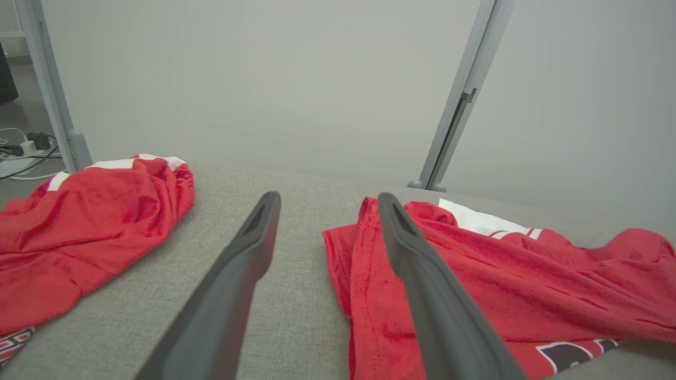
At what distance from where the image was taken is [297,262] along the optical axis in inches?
9.30

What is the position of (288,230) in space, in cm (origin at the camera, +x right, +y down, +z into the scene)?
(-5.1, 5.1, 27.4)

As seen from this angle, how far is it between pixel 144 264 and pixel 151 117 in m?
0.614

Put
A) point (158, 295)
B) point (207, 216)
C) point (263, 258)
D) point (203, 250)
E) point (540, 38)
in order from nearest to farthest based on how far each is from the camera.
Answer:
point (263, 258) → point (158, 295) → point (203, 250) → point (207, 216) → point (540, 38)

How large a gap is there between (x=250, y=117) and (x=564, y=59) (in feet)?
2.471

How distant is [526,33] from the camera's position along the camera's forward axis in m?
0.551

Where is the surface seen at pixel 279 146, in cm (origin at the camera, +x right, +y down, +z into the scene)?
(-15.3, -9.6, 69.2)

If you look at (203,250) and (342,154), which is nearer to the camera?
(203,250)

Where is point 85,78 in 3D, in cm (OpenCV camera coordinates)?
(-63.3, -26.2, 62.6)

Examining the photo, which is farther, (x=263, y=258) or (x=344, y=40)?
(x=344, y=40)

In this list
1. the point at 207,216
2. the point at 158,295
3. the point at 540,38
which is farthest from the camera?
the point at 540,38

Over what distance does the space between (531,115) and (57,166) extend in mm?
1566

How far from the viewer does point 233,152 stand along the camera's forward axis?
0.706m

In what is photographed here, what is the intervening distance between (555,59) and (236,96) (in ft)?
2.466

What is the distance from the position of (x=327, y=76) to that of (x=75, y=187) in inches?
19.86

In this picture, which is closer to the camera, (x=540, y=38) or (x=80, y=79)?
(x=540, y=38)

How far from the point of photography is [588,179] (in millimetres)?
696

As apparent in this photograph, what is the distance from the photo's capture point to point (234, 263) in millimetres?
70

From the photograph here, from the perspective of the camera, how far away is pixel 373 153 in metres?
0.691

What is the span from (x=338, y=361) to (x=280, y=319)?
0.049m

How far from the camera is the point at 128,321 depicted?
0.559 feet

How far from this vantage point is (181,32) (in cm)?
57.4

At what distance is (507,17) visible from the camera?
53.7 cm
